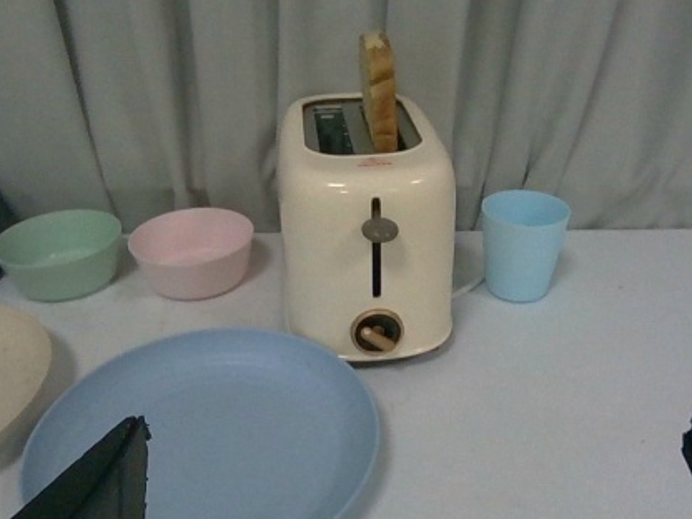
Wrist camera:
Would the horizontal pixel coordinate of the centre be larger than that of the light blue cup?

no

Is a small rightward camera yaw a good way to centre the green bowl @ (x=57, y=238)?

no

